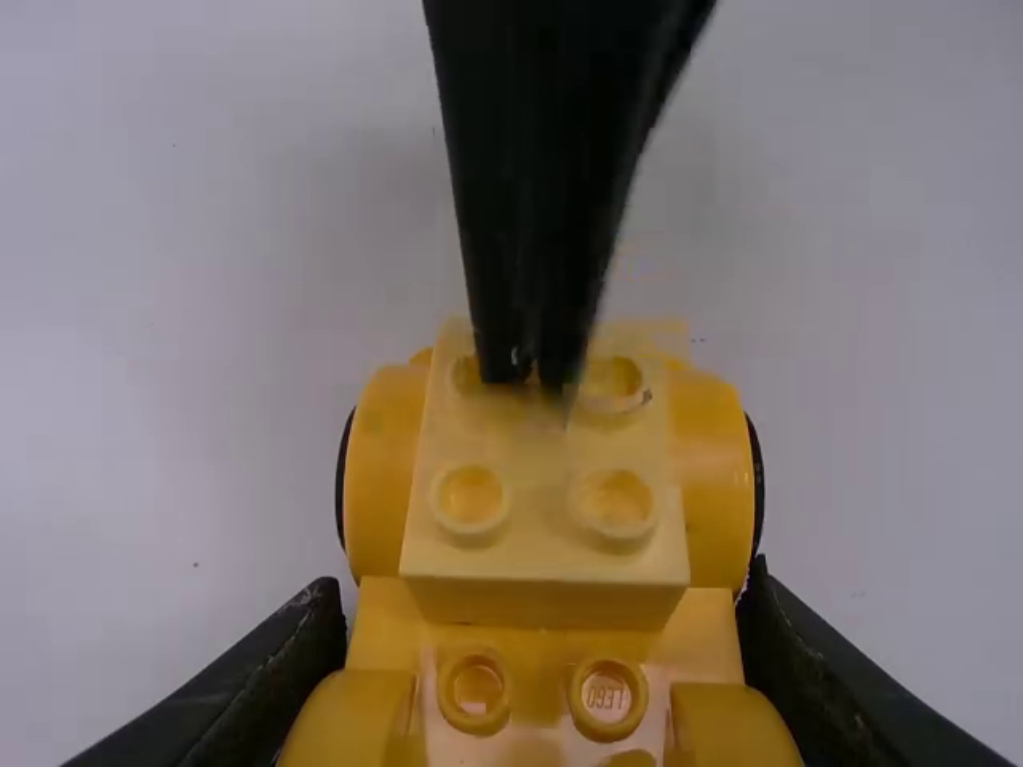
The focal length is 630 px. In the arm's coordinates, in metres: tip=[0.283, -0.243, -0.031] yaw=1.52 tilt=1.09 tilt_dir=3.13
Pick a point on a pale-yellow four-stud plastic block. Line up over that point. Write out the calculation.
Pale-yellow four-stud plastic block: at (544, 550)
Spot straight below the gripper: (528, 615)
Error right in the image ~ 0.004 m
Error up in the image ~ -0.002 m
Image right, in the arm's axes = (cos(yaw), sin(yaw)) = (cos(1.52), sin(1.52)) = (0.051, 0.999)
Image up, in the arm's axes = (-sin(yaw), cos(yaw)) = (-0.999, 0.051)
Move = error right * image right + error up * image up = 0.004 * (0.051, 0.999) + (-0.002) * (-0.999, 0.051) = (0.002, 0.004) m
Target = tip + move = (0.283, -0.243) + (0.002, 0.004) = (0.285, -0.239) m
Distance to move = sqrt(0.002**2 + 0.004**2) = 0.004 m
Lined up already (within 0.02 m)? 0.004 < 0.02, so yes
